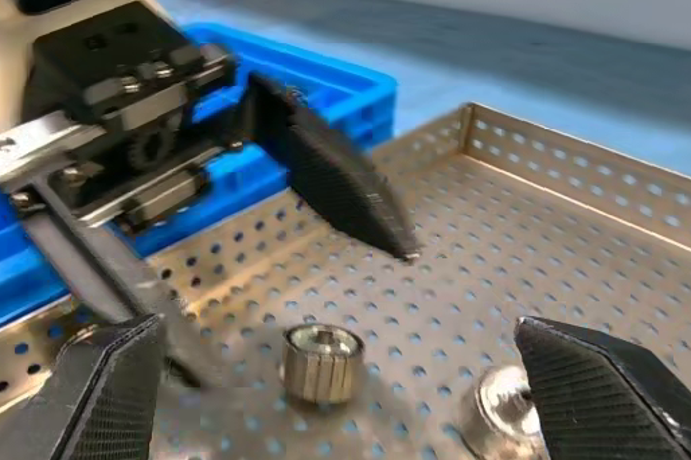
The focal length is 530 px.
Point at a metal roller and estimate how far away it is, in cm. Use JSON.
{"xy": [323, 354], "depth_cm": 21.0}
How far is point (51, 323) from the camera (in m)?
0.228
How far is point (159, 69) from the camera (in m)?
0.141
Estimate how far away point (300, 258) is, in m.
0.301
